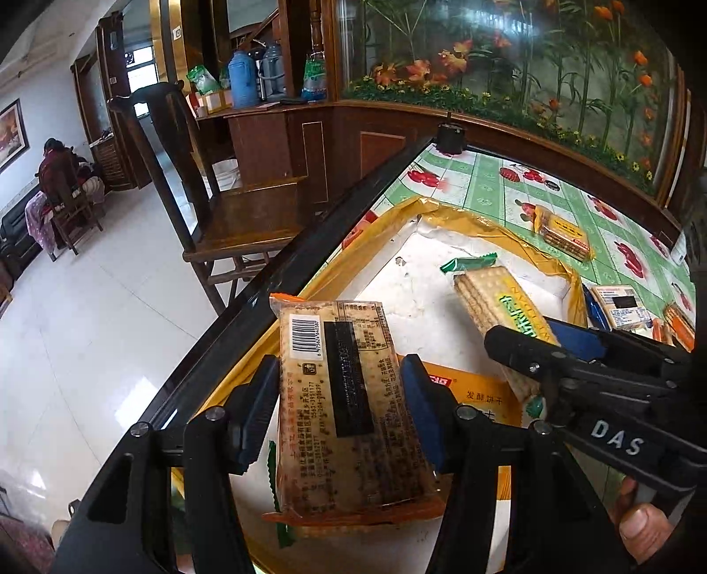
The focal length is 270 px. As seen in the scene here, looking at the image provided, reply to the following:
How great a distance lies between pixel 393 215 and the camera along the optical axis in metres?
0.218

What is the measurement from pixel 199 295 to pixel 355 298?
125.8 centimetres

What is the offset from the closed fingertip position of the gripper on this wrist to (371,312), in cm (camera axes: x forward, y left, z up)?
(0.9, -1.6, 2.3)

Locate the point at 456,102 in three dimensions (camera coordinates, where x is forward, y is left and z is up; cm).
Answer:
(90.3, -51.0, 81.8)

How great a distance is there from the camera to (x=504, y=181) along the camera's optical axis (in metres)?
0.383

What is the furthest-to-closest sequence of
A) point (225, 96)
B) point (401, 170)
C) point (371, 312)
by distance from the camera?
1. point (225, 96)
2. point (401, 170)
3. point (371, 312)

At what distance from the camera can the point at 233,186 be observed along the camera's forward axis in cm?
152.1

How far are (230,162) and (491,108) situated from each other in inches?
62.62

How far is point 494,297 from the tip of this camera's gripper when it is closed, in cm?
9.1

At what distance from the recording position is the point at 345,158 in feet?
4.239

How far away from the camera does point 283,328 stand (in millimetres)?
124

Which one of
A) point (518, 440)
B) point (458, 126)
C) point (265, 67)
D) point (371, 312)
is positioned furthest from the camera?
point (265, 67)

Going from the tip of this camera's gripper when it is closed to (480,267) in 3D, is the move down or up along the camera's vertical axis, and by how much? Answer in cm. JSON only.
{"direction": "up", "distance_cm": 4.9}

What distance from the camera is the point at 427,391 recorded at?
8.7 centimetres

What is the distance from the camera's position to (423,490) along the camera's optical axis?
76 mm

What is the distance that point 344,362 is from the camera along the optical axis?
0.375 ft

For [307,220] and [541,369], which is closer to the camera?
[541,369]

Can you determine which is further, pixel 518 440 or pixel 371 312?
pixel 371 312

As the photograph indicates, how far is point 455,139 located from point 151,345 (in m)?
1.391

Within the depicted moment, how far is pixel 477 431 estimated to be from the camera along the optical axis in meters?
0.064

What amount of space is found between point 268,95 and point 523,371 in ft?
5.330

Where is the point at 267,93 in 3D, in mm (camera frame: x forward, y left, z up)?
(1183, 403, 1088)

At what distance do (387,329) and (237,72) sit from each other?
5.179 ft

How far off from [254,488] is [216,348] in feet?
0.341

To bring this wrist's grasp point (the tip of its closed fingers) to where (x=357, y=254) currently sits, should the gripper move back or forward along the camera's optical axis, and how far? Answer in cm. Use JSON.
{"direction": "forward", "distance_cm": 6.3}

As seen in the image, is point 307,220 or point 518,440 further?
point 307,220

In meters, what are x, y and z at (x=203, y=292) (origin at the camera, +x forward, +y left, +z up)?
(1.255, 0.690, -0.012)
